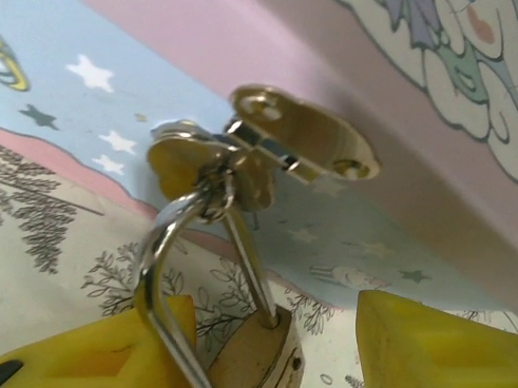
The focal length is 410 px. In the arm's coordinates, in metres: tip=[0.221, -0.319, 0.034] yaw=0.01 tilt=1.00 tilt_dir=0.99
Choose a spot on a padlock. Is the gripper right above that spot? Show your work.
Padlock: at (262, 365)
Spot straight below the gripper: (251, 312)
Gap right in the image ≈ 0.000 m
Gap up in the image ≈ -0.011 m
Image right, in the arm's axes = (cos(yaw), sin(yaw)) = (cos(0.01), sin(0.01)) = (1.000, 0.010)
Image up, in the arm's axes = (-sin(yaw), cos(yaw)) = (-0.010, 1.000)
Move = gap right × image right + gap up × image up = 0.000 × (1.000, 0.010) + (-0.011) × (-0.010, 1.000) = (0.000, -0.011) m
Target = tip + move = (0.221, -0.319) + (0.000, -0.011) = (0.221, -0.330) m
Distance to move = √(0.000² + (-0.011)²) = 0.011 m
Lined up (within 0.02 m)? 0.011 < 0.02, so yes
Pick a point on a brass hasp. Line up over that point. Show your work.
Brass hasp: at (307, 136)
Spot straight below the gripper: (251, 312)
Gap right in the image ≈ -0.030 m (measured in the arm's xy plane; from this camera angle, the point appears right of the landing spot)
Gap up in the image ≈ 0.023 m
Image right, in the arm's axes = (cos(yaw), sin(yaw)) = (cos(0.01), sin(0.01)) = (1.000, 0.010)
Image up, in the arm's axes = (-sin(yaw), cos(yaw)) = (-0.010, 1.000)
Move = gap right × image right + gap up × image up = -0.030 × (1.000, 0.010) + 0.023 × (-0.010, 1.000) = (-0.030, 0.023) m
Target = tip + move = (0.221, -0.319) + (-0.030, 0.023) = (0.191, -0.296) m
Distance to move = √((-0.030)² + 0.023²) = 0.038 m
Lined up already (within 0.02 m)? 0.038 ≥ 0.02, so no
